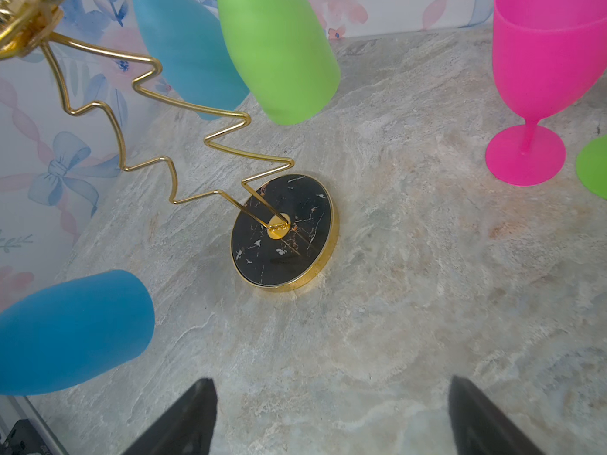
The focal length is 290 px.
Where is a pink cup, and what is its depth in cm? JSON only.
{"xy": [564, 10], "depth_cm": 22.4}
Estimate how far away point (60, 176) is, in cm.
59.4
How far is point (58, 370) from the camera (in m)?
0.214
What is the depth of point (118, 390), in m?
0.405
